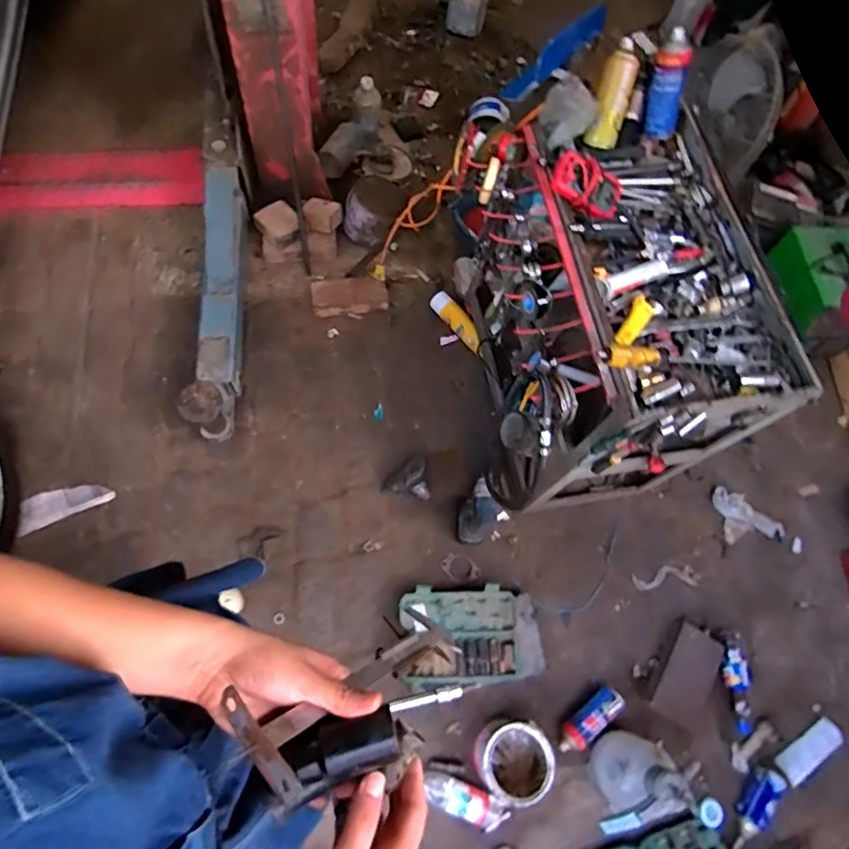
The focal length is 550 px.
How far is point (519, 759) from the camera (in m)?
1.164
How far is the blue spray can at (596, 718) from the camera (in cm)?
132.4
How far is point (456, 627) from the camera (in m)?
1.309
